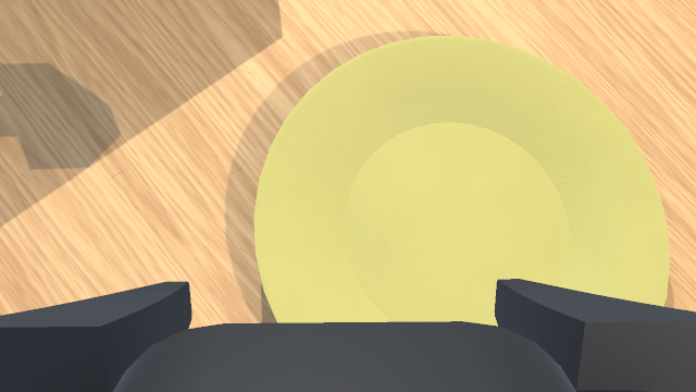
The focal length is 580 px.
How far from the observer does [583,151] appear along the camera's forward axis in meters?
0.33

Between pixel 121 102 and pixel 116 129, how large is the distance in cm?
1.6

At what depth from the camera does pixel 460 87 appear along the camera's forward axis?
33.4cm

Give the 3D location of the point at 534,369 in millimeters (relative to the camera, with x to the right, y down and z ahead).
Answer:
(22, 21, 69)

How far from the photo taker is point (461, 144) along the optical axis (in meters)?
0.33

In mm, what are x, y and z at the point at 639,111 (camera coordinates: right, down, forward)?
(177, -51, 353)

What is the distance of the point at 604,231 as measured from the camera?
317 mm

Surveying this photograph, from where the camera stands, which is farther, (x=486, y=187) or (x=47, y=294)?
(x=486, y=187)

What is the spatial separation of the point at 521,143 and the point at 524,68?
4.3 centimetres

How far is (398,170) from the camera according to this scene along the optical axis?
324 mm

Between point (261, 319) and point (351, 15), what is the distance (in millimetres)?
188

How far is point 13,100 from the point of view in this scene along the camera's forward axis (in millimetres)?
320

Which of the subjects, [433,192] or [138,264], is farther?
[433,192]

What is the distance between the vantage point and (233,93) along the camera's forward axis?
13.10 inches

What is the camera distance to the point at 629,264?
1.013 feet

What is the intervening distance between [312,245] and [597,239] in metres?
0.16
